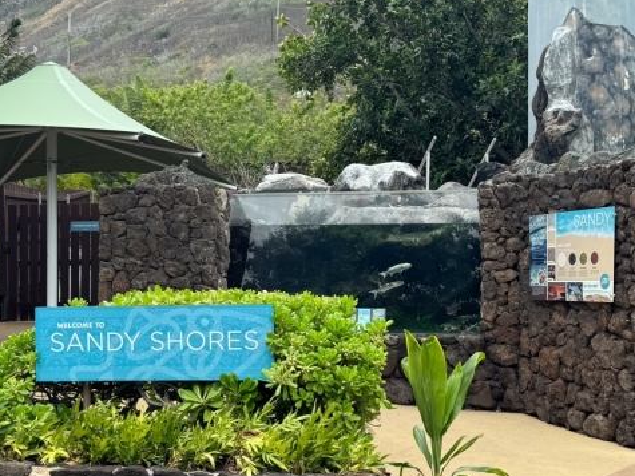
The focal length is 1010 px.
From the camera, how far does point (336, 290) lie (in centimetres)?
1186

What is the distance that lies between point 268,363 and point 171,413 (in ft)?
2.29

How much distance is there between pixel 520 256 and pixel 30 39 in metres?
71.9

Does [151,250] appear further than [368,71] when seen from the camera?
No

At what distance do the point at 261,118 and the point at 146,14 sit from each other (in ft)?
144

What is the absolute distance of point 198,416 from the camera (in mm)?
6594

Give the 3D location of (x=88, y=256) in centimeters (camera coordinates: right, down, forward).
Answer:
(-378, 30, 1701)

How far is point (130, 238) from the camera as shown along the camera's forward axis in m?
12.0

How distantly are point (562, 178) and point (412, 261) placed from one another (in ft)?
7.61

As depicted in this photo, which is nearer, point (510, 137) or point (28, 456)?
point (28, 456)

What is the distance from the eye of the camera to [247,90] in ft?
115

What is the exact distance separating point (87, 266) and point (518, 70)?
9975mm

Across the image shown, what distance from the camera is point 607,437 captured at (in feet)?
30.2

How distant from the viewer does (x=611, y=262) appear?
9100 millimetres

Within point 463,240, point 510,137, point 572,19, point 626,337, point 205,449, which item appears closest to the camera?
point 205,449

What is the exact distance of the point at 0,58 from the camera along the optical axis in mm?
15638

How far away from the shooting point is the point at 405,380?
1140cm

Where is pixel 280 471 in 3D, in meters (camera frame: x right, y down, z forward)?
(-0.22, 1.38, 5.97)

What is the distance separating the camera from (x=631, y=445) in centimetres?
892

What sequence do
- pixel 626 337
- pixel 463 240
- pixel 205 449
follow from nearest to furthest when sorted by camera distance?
pixel 205 449, pixel 626 337, pixel 463 240

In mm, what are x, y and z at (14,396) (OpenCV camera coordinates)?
(-2021, 1061, 6861)

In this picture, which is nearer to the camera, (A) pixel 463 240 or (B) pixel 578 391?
(B) pixel 578 391

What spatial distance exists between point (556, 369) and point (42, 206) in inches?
412
